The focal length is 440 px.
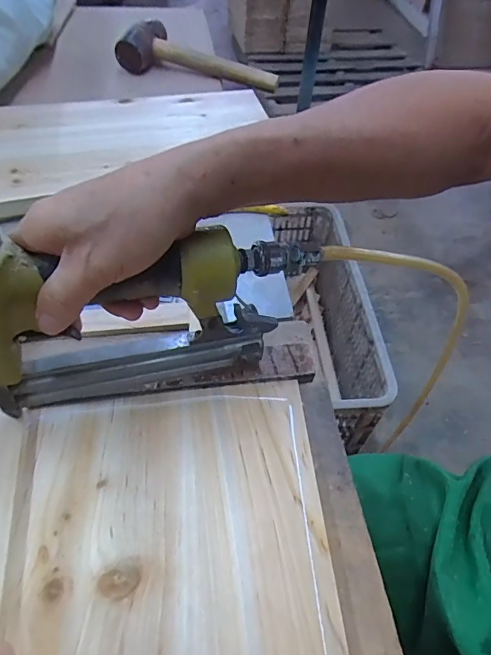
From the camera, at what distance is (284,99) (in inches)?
79.79

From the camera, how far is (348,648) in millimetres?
275

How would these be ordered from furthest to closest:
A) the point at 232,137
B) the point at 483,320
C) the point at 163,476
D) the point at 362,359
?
1. the point at 483,320
2. the point at 362,359
3. the point at 163,476
4. the point at 232,137

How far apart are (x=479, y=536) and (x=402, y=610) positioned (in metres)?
0.092

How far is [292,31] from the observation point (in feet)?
7.743

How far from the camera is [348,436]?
0.919 m

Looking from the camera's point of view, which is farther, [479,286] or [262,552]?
[479,286]

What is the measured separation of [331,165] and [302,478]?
220 mm

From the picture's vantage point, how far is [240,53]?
2.528 metres

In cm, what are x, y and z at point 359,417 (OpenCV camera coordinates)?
(22.3, 17.5, 86.5)

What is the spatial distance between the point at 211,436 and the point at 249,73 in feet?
2.164

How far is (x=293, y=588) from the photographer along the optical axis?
28.5 centimetres

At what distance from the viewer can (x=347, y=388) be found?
1.063 metres

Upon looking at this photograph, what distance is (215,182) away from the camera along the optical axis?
0.781ft

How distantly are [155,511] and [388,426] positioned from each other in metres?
0.936

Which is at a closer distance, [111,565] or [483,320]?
[111,565]

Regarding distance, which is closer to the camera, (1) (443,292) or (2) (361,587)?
(2) (361,587)

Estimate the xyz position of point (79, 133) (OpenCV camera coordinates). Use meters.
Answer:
(-0.221, -0.258, 0.591)

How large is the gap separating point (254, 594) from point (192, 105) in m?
0.623

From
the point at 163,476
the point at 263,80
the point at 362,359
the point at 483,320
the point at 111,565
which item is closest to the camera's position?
the point at 111,565

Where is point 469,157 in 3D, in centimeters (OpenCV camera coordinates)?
(13.9, -10.5, 27.6)

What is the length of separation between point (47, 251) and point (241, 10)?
2.609m

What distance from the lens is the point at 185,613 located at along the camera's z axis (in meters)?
0.277
